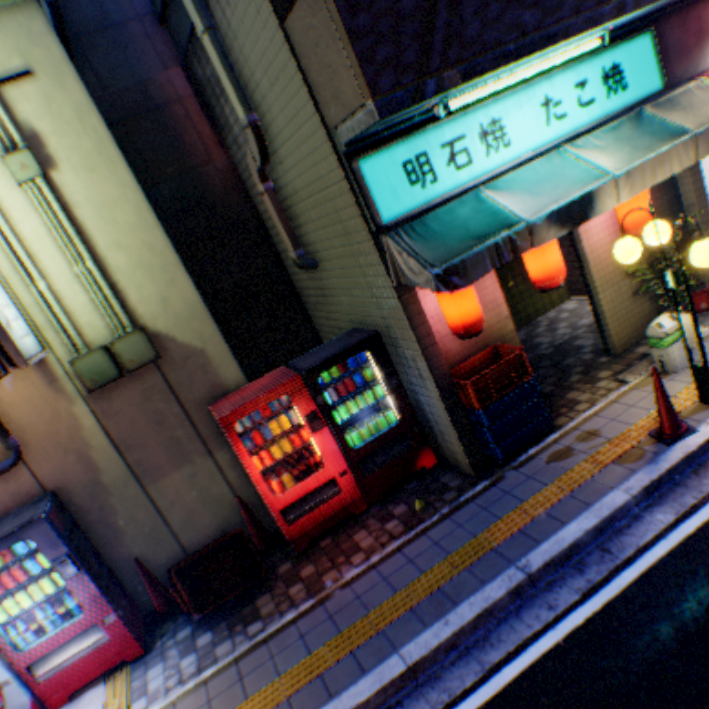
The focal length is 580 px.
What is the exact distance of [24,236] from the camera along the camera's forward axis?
6983mm

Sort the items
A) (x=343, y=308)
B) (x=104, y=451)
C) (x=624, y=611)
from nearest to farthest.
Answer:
1. (x=624, y=611)
2. (x=104, y=451)
3. (x=343, y=308)

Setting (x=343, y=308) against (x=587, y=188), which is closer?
(x=587, y=188)

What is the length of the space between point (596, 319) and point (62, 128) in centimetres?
740

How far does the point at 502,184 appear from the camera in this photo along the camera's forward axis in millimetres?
6771

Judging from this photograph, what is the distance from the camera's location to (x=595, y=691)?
411 cm

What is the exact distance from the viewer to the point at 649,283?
8.42 meters

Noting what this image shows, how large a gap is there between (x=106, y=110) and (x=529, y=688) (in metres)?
9.59

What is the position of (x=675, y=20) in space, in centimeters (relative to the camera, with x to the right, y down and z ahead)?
(417, -429, 755)

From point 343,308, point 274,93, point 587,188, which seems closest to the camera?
point 587,188

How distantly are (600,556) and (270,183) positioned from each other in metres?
6.36

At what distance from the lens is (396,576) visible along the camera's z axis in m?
6.11

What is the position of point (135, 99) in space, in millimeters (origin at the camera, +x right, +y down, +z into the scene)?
(-3328, -3896, 9572)

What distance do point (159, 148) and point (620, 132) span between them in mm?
6870

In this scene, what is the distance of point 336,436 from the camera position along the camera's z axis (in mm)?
7491

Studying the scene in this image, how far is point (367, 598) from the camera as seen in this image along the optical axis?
5999 mm

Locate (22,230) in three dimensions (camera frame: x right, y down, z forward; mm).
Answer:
(-3696, -1362, 6972)

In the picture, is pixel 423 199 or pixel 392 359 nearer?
pixel 423 199

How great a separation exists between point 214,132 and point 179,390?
4.70 metres

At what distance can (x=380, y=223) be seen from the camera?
250 inches

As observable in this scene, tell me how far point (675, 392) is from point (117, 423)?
6.97 m

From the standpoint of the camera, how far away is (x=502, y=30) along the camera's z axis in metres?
5.51
